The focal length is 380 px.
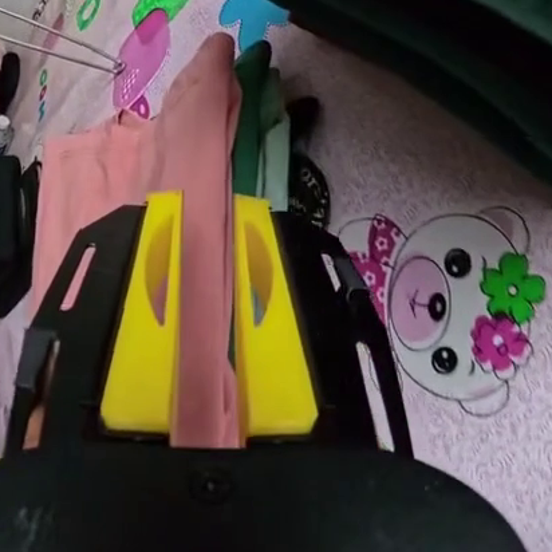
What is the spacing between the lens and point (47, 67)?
0.775 metres

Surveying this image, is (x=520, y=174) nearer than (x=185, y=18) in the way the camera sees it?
Yes

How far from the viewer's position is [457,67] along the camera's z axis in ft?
0.446

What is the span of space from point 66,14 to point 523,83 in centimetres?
113.6

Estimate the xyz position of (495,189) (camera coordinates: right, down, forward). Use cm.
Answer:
(15.1, -5.1, 23.4)

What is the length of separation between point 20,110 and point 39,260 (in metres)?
0.785

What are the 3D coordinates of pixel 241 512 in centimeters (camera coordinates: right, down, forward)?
(-0.3, 3.4, 5.0)

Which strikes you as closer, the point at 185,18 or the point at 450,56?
the point at 450,56

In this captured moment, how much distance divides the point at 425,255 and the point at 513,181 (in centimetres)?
8.0

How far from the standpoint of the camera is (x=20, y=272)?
63.8 centimetres

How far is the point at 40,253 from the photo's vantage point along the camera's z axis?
46.3 cm

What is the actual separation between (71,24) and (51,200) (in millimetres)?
621

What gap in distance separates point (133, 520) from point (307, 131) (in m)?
0.316

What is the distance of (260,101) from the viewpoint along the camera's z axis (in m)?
0.297

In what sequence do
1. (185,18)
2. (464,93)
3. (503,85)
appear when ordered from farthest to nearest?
(185,18) → (464,93) → (503,85)

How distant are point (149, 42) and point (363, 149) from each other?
0.414m

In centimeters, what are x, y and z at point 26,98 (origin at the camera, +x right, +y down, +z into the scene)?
(-74.6, -51.1, 87.3)

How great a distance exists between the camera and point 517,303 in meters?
0.227

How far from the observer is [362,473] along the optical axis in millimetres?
57

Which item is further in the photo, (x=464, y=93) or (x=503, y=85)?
(x=464, y=93)

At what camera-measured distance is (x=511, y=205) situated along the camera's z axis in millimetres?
228

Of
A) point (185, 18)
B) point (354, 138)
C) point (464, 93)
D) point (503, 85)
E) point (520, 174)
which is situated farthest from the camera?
point (185, 18)

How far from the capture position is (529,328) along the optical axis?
0.222 metres
